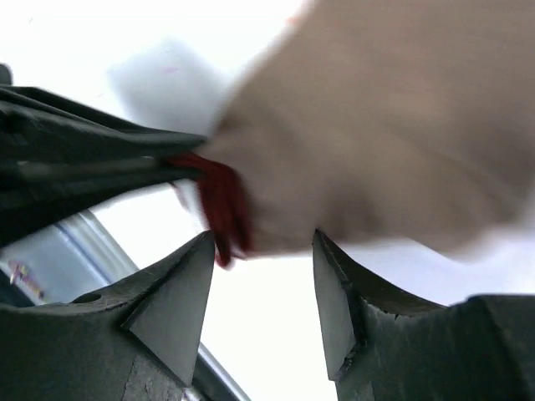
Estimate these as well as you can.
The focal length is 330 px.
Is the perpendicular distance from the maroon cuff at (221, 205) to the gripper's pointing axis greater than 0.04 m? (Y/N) N.
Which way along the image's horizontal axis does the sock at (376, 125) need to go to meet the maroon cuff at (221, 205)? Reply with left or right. left
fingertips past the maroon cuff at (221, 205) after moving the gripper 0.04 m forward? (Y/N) Y.
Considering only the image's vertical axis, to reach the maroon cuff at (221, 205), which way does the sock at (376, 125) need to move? down
